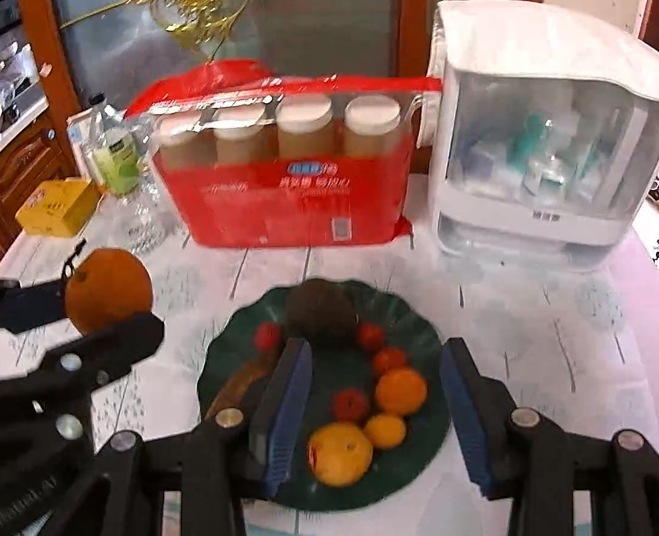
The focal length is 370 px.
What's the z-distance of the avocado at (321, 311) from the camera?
0.347 m
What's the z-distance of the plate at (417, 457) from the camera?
0.277 m
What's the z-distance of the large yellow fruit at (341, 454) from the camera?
0.259 m
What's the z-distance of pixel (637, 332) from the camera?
0.339 m
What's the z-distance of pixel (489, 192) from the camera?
0.349 m
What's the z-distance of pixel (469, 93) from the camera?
0.291 m
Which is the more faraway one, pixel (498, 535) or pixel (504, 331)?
Pixel (504, 331)
